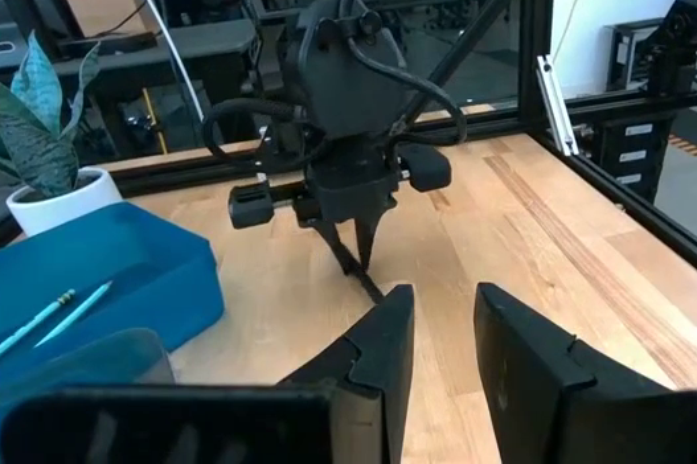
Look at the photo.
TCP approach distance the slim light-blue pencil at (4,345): 20.1 cm
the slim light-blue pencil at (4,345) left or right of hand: left
